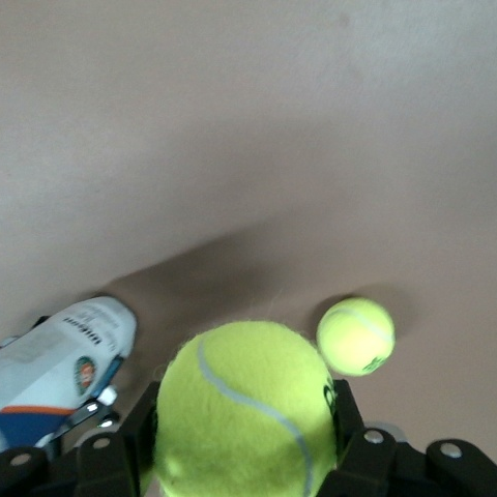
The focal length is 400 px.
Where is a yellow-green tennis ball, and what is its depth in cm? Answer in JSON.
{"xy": [245, 398], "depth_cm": 12.1}
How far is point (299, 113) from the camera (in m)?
0.331
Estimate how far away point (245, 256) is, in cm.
38.0
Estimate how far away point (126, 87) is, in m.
0.331
